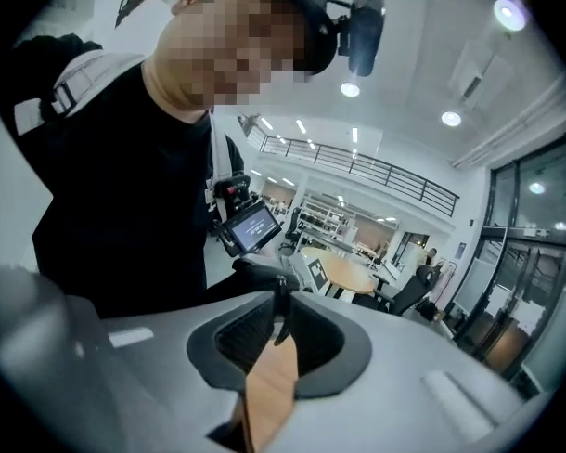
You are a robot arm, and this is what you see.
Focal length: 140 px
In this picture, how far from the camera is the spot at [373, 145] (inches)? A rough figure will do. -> 136 inches.
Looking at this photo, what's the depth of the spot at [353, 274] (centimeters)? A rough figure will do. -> 146 centimeters.
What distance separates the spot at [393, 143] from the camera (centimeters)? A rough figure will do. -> 303 centimeters.
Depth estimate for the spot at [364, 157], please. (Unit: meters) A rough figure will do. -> 3.58 meters.
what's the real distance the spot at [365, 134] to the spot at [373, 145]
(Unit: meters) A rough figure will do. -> 0.43 meters.
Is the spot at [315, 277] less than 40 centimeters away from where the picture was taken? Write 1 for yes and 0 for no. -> 1
